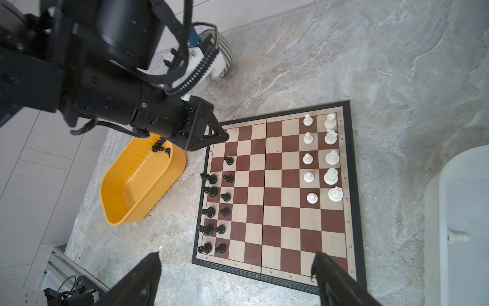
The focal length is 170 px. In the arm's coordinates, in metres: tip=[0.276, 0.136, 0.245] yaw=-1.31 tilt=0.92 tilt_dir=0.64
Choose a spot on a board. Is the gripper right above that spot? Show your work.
Board: at (279, 228)
Going straight down, the gripper lands at: (292, 244)
Error right in the picture ≈ -0.019 m
Error up in the picture ≈ 0.023 m
Picture right, in the arm's axes = (cos(yaw), sin(yaw)) = (cos(-1.31), sin(-1.31)) = (0.258, -0.966)
Picture up, in the arm's axes = (-sin(yaw), cos(yaw)) = (0.966, 0.258)
Move = error right × picture right + error up × picture up = -0.019 × (0.258, -0.966) + 0.023 × (0.966, 0.258) = (0.017, 0.024) m
Goal = tip + move = (0.276, 0.136) + (0.017, 0.024) = (0.293, 0.160) m
Length of the move = √(0.017² + 0.024²) = 0.029 m
Lined up (within 0.02 m)? 0.029 ≥ 0.02, so no
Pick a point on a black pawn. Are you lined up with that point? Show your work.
Black pawn: at (225, 212)
Going straight down, the gripper lands at: (292, 244)
Error right in the picture ≈ -0.117 m
Error up in the picture ≈ 0.053 m
Picture right, in the arm's axes = (cos(yaw), sin(yaw)) = (cos(-1.31), sin(-1.31)) = (0.258, -0.966)
Picture up, in the arm's axes = (-sin(yaw), cos(yaw)) = (0.966, 0.258)
Move = error right × picture right + error up × picture up = -0.117 × (0.258, -0.966) + 0.053 × (0.966, 0.258) = (0.021, 0.127) m
Goal = tip + move = (0.276, 0.136) + (0.021, 0.127) = (0.297, 0.263) m
Length of the move = √(0.021² + 0.127²) = 0.129 m
Lined up (within 0.02 m)? 0.129 ≥ 0.02, so no
